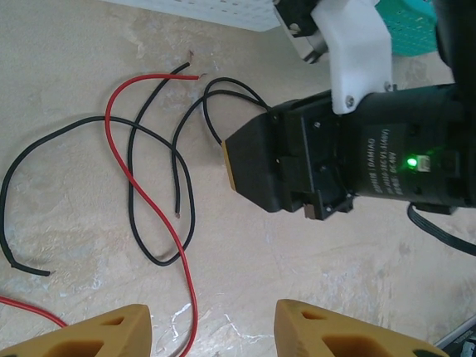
Q1. Is the robot's tool lined up with the white basket @ (246, 14), allowing 40 mm of error? Return a boolean.
A1. False

Q2. How far apart sideways are the gripper tips and the teal basket @ (410, 20), and in what direction?
A2. 187 mm to the right

Q3. Give the vertical distance between the gripper's pointing direction and the teal basket @ (410, 20) in the hand-mounted camera view.
A3. 89 mm up

Q4. Distance the end effector must still advance to draw even with the teal basket @ (410, 20)?
A4. Approx. 273 mm

Q5. How much reach is still needed along the approach axis to get level with the white basket @ (246, 14)?
A5. Approx. 245 mm

